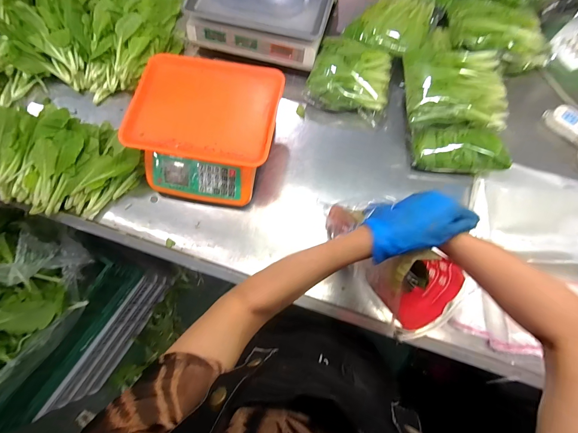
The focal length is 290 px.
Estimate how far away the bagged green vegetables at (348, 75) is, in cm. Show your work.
Endpoints: (308, 76), (388, 102)
True size ≈ 20.5 cm
Apparent size = √((388 - 308)² + (102 - 76)²) = 84 px
Distance from the camera = focal length × true size / apparent size = 290 × 20.5 / 84 = 70.8 cm
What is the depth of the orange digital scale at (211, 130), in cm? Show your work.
Endpoints: (124, 114), (271, 145)
True size ≈ 32.8 cm
Apparent size = √((271 - 124)² + (145 - 114)²) = 150 px
Distance from the camera = focal length × true size / apparent size = 290 × 32.8 / 150 = 63.4 cm
